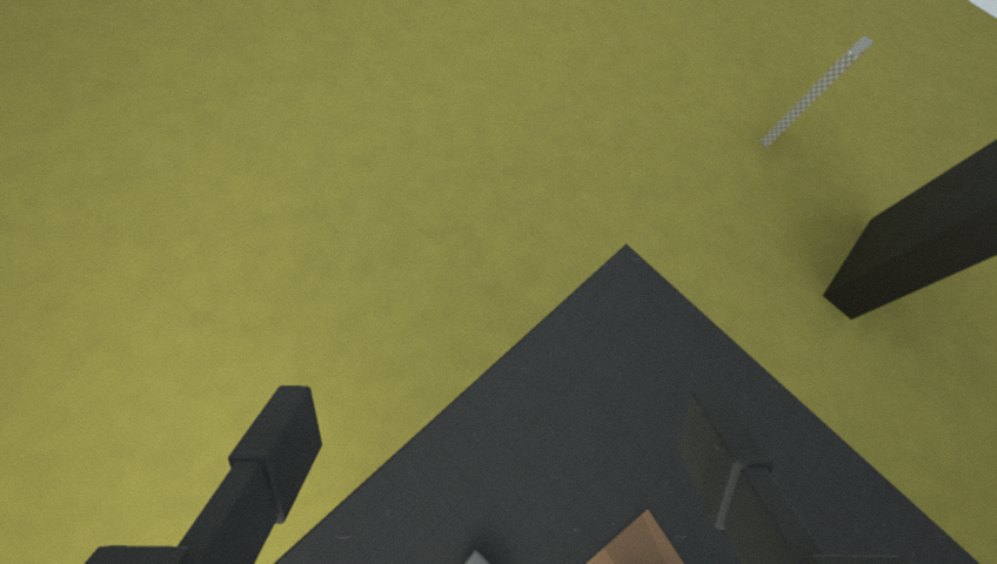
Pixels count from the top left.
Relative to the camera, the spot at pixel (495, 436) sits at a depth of 367 millimeters.
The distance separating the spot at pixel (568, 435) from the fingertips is 271 millimeters.
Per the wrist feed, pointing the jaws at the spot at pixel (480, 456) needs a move down.
